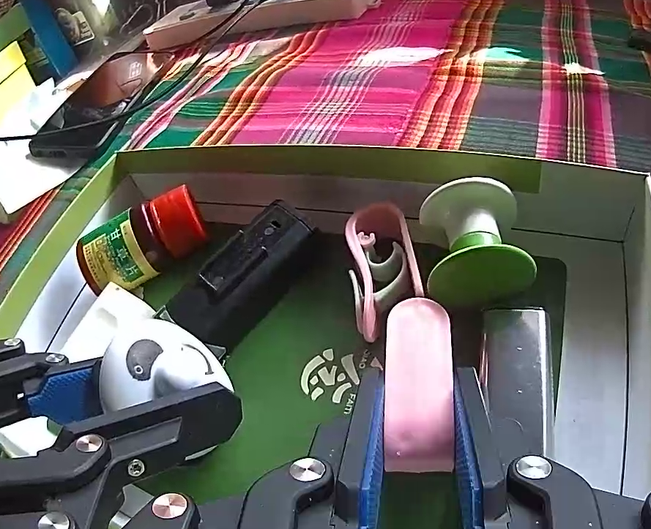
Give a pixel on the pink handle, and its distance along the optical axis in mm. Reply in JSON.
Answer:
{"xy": [418, 386], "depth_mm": 106}

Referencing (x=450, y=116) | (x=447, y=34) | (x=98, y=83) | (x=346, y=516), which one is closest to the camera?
(x=346, y=516)

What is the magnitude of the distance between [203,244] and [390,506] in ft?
0.440

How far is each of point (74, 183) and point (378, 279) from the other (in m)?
0.252

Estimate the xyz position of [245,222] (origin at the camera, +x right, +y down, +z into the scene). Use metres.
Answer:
(-0.036, -0.019, 0.200)

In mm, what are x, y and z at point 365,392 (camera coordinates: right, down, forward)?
(9, 31, 105)

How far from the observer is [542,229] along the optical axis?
0.493ft

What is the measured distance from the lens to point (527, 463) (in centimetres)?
7.2

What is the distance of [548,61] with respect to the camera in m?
0.235

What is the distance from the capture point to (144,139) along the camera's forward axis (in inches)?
11.00

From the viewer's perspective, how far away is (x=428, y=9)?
33.2 cm

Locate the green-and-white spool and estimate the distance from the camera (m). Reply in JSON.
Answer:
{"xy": [475, 246], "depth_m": 0.120}

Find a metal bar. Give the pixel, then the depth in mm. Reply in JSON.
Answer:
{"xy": [519, 372], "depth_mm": 115}

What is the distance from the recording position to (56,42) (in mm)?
507

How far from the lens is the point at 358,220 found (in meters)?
0.158

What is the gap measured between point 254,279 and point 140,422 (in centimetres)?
6.3

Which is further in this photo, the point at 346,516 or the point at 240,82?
the point at 240,82

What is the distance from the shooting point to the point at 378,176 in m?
0.162

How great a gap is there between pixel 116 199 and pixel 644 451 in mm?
246

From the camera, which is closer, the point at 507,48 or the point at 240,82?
the point at 507,48
